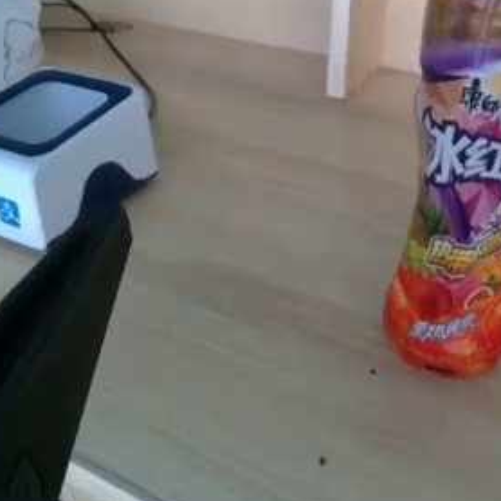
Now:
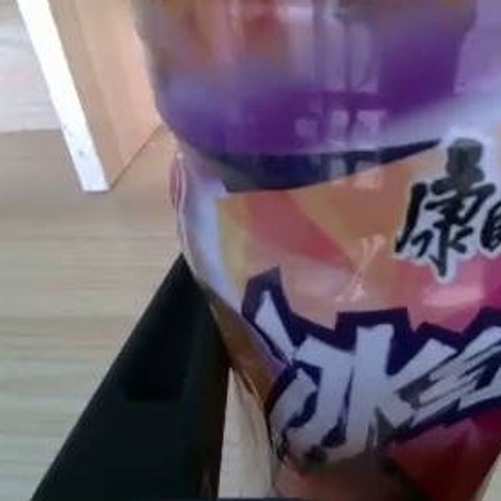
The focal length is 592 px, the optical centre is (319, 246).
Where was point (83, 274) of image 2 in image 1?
[324, 144]
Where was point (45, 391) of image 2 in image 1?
[301, 193]
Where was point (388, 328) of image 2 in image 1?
moved
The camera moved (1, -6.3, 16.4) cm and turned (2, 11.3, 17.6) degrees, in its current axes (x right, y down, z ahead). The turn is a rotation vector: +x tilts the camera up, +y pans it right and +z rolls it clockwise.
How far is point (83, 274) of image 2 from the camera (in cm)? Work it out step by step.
In image 1: (324, 144)
Lens distortion: small
Corrected for the turn = (324, 144) rotated by (-2, -11.3, -17.6) degrees = (179, 184)
Parallax in x = 179 - 83 = 96 px
Pixels from centre = 179 - 319 = -140 px
Depth = (focal length · move right - pixels from centre · move ahead) / parallax = (592 · 1 - (-140) · 16.4) / 96 = (592 - (-2296)) / 96 = 2888 / 96 = 30.1 cm
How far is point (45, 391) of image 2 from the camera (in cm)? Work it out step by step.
In image 1: (301, 193)
Lens distortion: small
Corrected for the turn = (301, 193) rotated by (-2, -11.3, -17.6) degrees = (171, 239)
Parallax in y = 239 - 391 = -152 px
Pixels from centre = 239 - 246 = -7 px
Depth = (focal length · move down - pixels from centre · move ahead) / parallax = (592 · (-6.3) - (-7) · 16.4) / (-152) = (-3729.6 - (-114.8)) / (-152) = -3614.8 / (-152) = 23.8 cm
